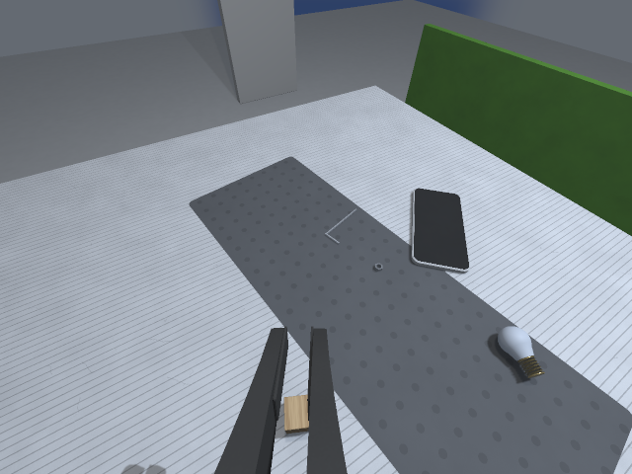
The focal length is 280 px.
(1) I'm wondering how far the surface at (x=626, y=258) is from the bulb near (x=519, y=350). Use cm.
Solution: 26.6
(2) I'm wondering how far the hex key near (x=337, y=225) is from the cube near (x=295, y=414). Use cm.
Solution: 25.6
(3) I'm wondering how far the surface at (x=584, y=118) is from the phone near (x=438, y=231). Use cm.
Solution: 40.2
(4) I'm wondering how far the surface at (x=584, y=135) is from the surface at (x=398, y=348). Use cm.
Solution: 57.2
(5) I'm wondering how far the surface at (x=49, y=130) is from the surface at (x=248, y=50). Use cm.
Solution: 157.0
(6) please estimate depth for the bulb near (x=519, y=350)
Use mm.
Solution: 294
